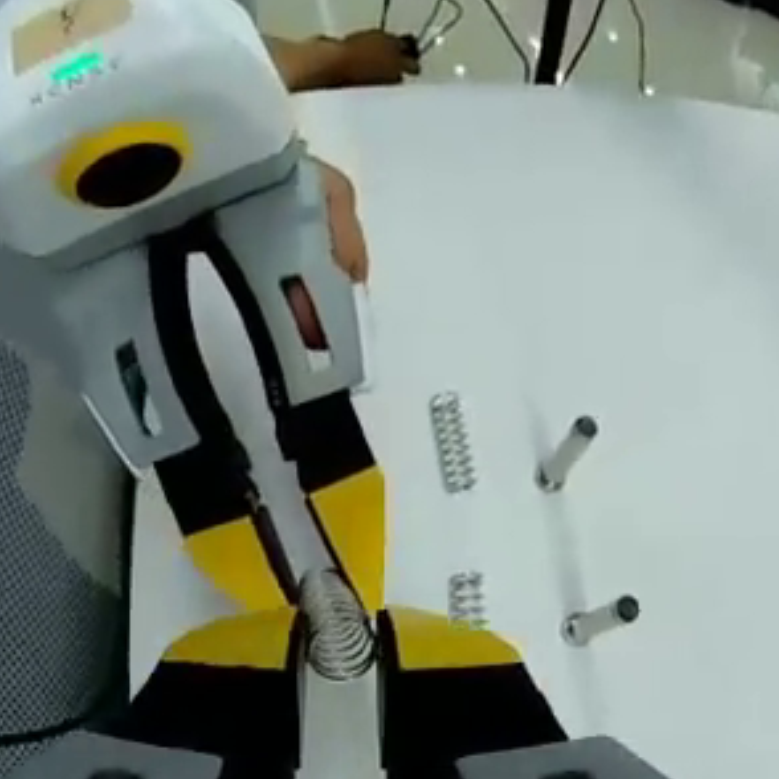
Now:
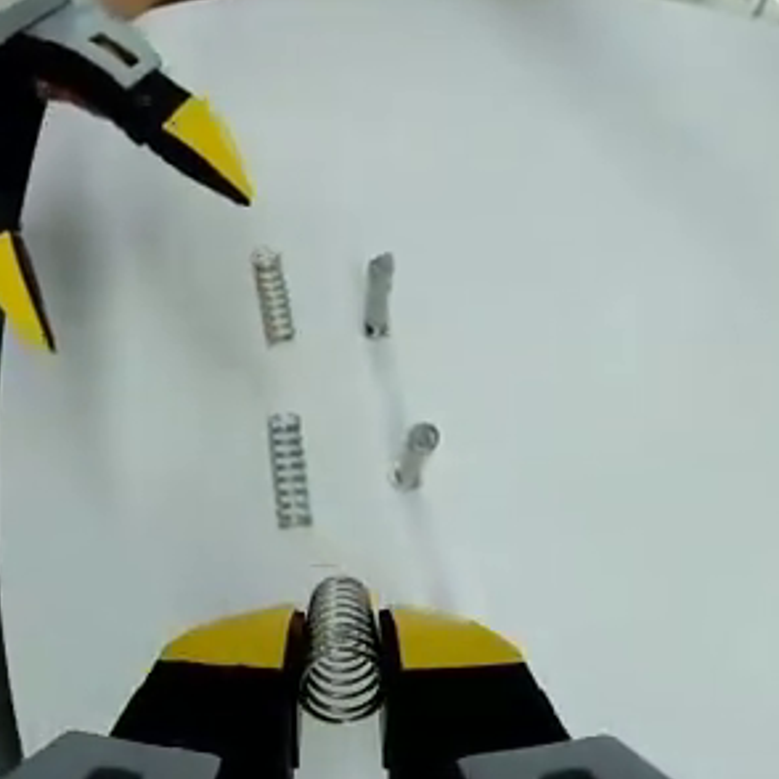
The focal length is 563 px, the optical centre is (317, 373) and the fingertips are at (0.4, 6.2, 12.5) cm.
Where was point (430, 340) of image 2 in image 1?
[602, 494]
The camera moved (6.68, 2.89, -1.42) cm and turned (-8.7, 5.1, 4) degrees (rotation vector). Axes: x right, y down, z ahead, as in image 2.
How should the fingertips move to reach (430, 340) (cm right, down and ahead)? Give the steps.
Same point in image 1: (602, 494)
Lens distortion: too large to triangulate
Estimated depth ≈ 29.5 cm
Right of the camera = (x - centre x) × depth / focal length = (430 - 317) × 29.5 / 563 = 5.9 cm
Down from the camera = (y - centre y) × depth / focal length = (340 - 373) × 29.5 / 563 = -1.7 cm
From the fingertips = (right, down, depth) - fingertips = (5.9, -1.7, 29.5) - (0.4, 6.2, 12.5) = (5.5, -7.9, 17.0) cm
Is that point where the fingertips would close? no
